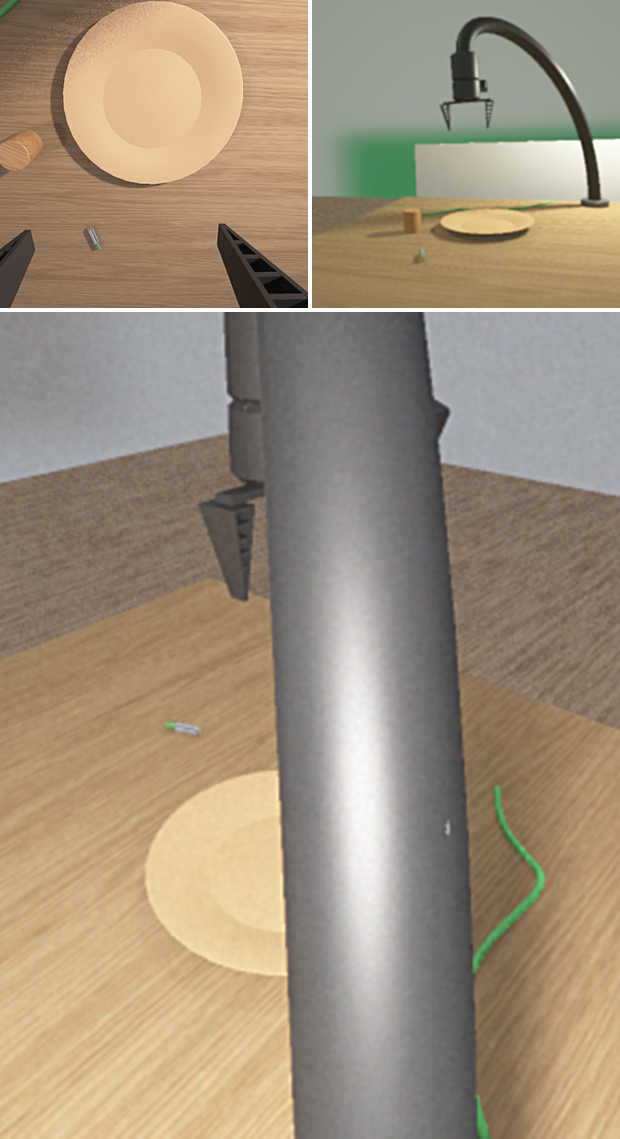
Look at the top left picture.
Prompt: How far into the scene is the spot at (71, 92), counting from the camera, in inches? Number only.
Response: 12.9

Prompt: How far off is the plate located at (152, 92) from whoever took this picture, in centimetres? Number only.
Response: 35.1

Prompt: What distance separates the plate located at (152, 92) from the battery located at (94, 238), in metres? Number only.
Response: 0.261

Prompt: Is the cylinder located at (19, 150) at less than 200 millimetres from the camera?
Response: Nope.

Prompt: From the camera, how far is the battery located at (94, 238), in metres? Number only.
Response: 0.420

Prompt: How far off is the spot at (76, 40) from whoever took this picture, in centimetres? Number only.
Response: 32.2

